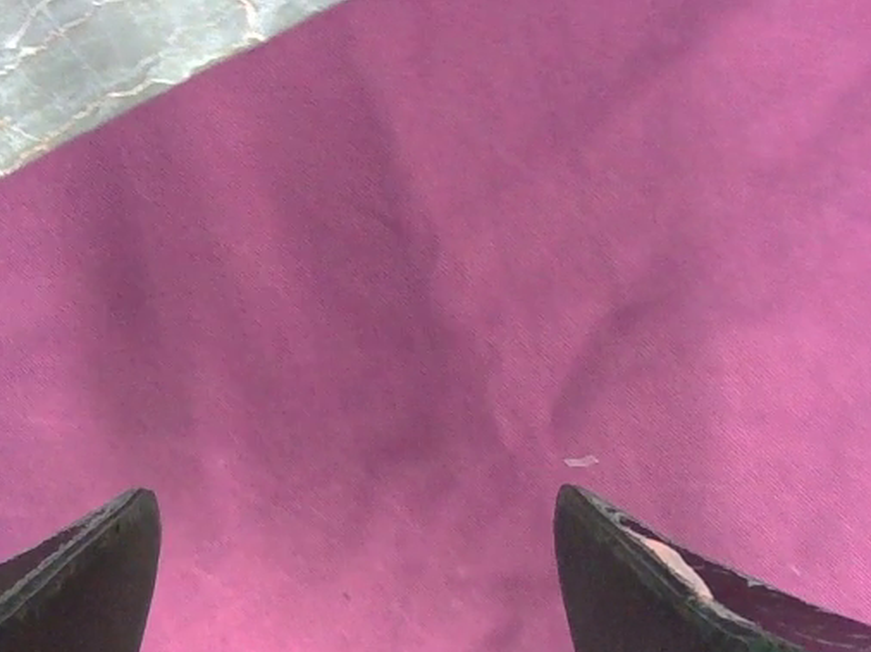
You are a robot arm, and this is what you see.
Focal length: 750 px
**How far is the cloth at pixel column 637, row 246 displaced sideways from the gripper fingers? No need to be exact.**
6 centimetres right

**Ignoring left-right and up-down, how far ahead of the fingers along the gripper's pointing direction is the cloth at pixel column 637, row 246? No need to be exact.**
5 centimetres

